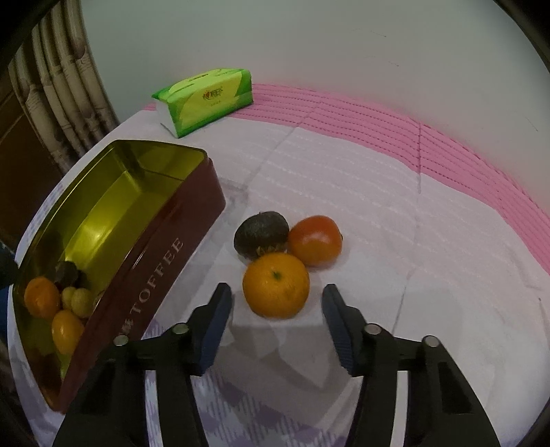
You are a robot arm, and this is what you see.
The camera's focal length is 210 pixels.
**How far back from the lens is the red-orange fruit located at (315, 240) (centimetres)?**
The camera is 12.1 cm from the red-orange fruit located at (315, 240).

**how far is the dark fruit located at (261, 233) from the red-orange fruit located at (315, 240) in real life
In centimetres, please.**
About 3.1 cm.

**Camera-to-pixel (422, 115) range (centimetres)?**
Pixel (422, 115) sits about 23.4 cm away.

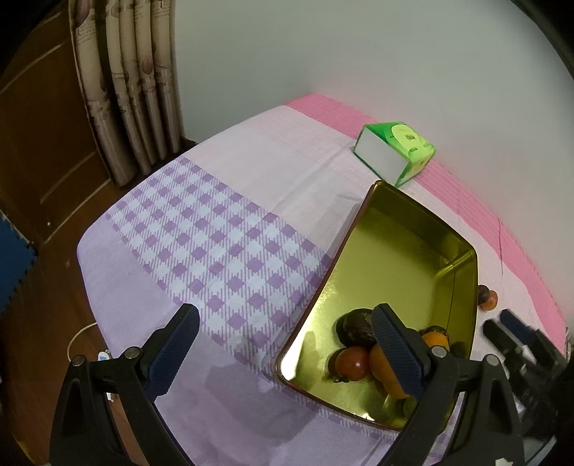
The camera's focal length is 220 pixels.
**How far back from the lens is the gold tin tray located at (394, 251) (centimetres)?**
The camera is 24.6 cm from the gold tin tray located at (394, 251).

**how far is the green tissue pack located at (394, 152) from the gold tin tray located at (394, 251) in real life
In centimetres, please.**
About 14.7 cm.

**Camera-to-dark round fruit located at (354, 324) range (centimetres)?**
The dark round fruit located at (354, 324) sits about 17.1 cm away.

